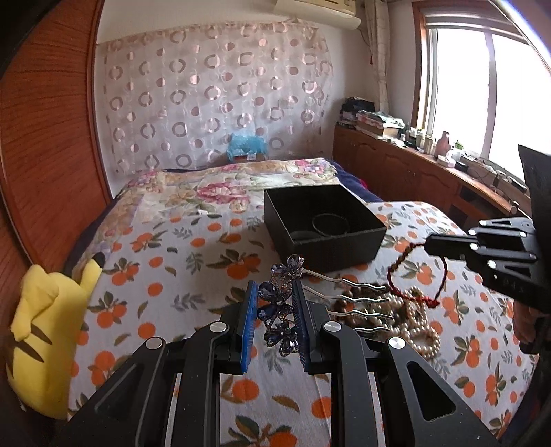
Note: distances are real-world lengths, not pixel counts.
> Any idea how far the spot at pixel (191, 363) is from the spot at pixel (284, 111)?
roughly 215 centimetres
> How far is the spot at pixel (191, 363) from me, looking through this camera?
roughly 6 centimetres
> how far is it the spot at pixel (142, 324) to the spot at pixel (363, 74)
roughly 266 centimetres
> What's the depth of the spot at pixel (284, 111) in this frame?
roughly 181 centimetres
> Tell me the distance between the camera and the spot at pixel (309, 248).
roughly 21 centimetres
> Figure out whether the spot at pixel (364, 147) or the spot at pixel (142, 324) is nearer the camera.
the spot at pixel (142, 324)
